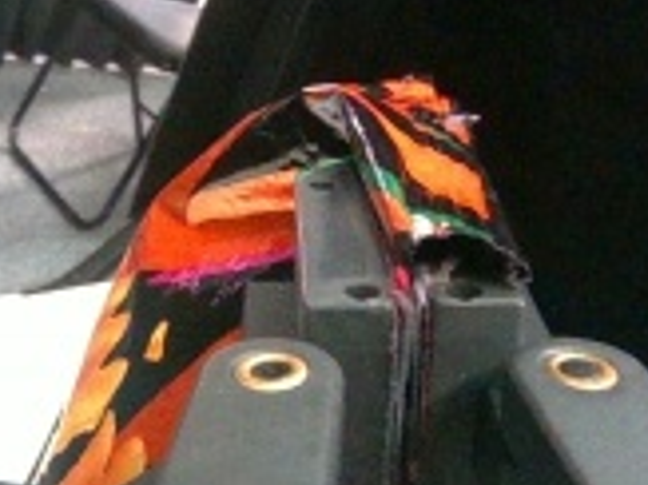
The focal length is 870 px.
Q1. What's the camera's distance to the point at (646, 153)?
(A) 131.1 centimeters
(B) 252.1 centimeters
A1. (A) 131.1 centimeters

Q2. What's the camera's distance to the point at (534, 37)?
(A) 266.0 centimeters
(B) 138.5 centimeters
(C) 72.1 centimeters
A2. (B) 138.5 centimeters

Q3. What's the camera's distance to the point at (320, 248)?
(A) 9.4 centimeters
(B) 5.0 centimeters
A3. (A) 9.4 centimeters

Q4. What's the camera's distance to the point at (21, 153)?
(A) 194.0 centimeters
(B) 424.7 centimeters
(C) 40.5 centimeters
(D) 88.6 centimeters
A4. (A) 194.0 centimeters

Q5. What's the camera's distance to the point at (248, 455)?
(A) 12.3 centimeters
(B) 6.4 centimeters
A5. (B) 6.4 centimeters

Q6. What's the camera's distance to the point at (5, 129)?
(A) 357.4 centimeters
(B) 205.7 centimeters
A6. (B) 205.7 centimeters

